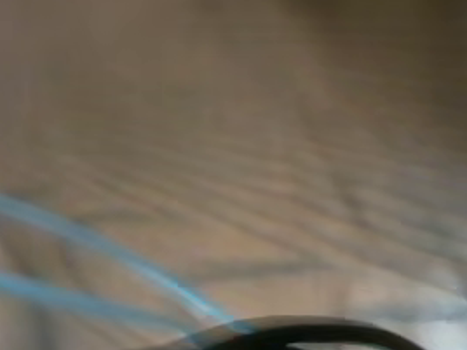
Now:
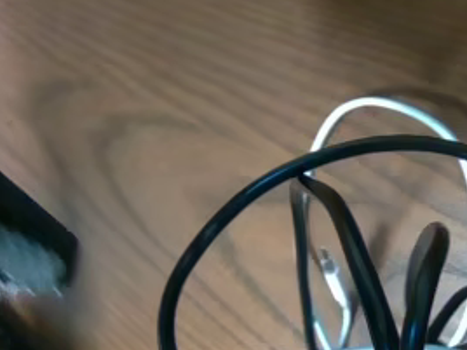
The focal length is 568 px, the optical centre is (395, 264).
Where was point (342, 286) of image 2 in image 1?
hidden
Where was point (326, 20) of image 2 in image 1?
[255, 113]
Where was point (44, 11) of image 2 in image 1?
out of view
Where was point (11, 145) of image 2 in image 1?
out of view
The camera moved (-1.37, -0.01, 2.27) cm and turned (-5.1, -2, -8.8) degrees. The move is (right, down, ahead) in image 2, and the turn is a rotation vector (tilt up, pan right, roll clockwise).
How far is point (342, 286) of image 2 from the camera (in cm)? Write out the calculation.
Match in image 1: hidden, so can't triangulate
Estimated depth ≈ 23.6 cm
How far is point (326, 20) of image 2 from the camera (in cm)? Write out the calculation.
Match in image 1: (255, 113)
Lens distortion: small
Without the rotation = (255, 113) rotated by (5.1, 2, 8.8) degrees = (301, 40)
Parallax in x = 301 − 326 = -25 px
Pixels from centre = 301 − 395 = -94 px
Depth = (focal length × move right − pixels from centre × move ahead) / parallax = (568 × (-1.37) − (-94) × 2.27) / (-25) = (-778.16 − (-213.38)) / (-25) = -564.78 / (-25) = 22.6 cm
